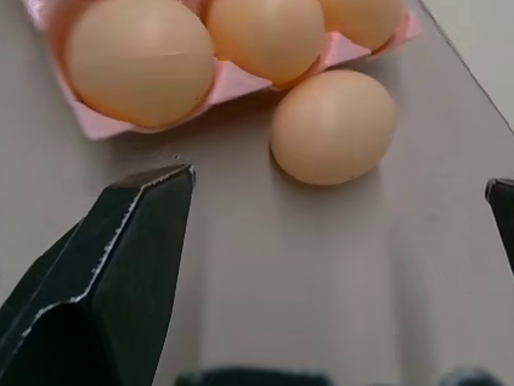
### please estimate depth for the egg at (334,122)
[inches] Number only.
6.0

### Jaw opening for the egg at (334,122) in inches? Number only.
1.7

